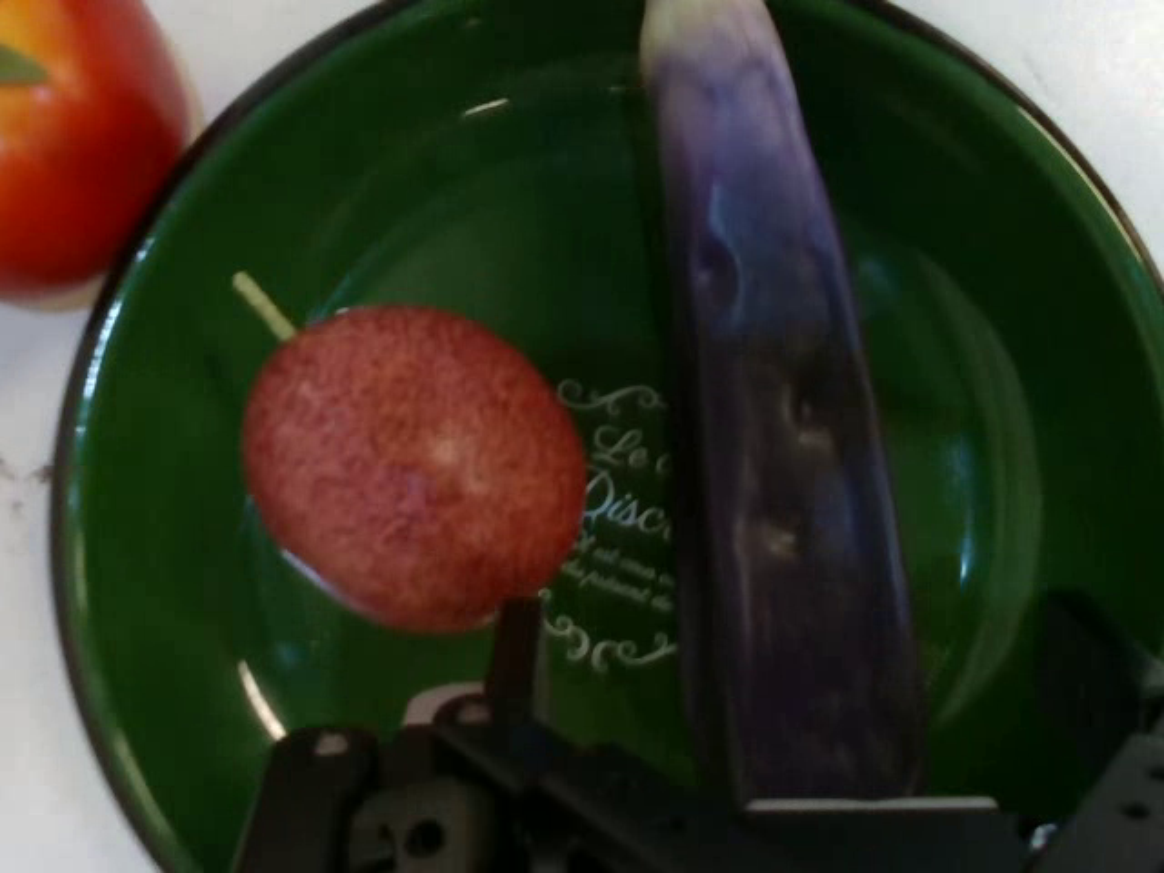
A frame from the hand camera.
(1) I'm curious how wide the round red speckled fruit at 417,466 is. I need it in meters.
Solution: Around 0.066 m across.
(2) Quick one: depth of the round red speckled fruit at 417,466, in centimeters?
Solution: Looks like 19.3 cm.
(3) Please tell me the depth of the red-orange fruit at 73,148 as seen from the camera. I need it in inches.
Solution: I'd say 8.1 in.
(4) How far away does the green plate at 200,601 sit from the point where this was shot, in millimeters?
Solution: That's 240 mm.
